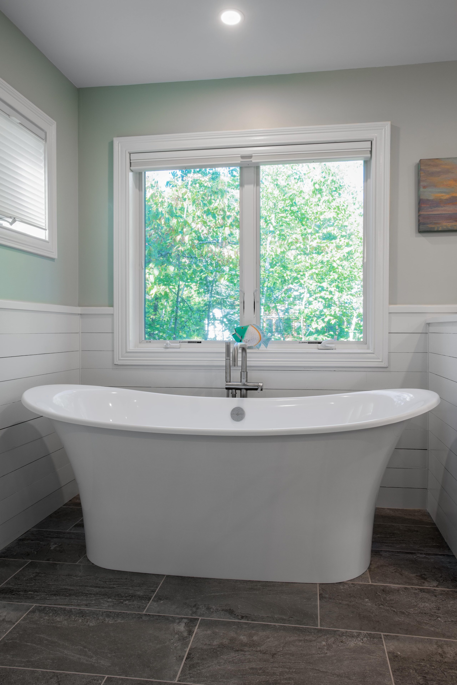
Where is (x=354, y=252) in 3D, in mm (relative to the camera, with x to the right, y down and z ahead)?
(772, -556, 2607)

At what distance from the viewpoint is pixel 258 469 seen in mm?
1618

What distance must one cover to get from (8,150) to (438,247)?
2336mm

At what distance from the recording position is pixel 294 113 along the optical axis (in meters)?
2.50

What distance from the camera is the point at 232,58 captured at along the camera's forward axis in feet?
7.73

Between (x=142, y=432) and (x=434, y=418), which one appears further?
(x=434, y=418)

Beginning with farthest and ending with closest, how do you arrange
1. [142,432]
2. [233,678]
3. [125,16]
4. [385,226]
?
[385,226], [125,16], [142,432], [233,678]

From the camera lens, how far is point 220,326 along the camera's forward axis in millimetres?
2723

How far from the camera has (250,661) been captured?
132 cm

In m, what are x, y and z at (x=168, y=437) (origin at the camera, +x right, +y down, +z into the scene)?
(-0.23, 0.36, 1.62)

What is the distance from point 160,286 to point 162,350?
432 millimetres

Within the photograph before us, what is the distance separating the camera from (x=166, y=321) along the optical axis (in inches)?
109

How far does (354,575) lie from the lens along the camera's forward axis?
5.75 ft

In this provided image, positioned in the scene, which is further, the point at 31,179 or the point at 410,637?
the point at 31,179

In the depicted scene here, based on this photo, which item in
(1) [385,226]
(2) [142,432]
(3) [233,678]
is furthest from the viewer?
(1) [385,226]

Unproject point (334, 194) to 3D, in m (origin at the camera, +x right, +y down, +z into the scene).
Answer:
(0.65, -0.91, 2.61)

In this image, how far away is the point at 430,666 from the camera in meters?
1.30

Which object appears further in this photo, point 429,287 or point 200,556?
point 429,287

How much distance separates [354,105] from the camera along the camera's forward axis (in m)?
2.47

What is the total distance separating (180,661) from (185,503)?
0.51 m

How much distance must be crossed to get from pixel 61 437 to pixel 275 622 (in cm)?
107

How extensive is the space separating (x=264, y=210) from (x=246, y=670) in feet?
7.53

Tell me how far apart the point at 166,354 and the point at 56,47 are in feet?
5.88
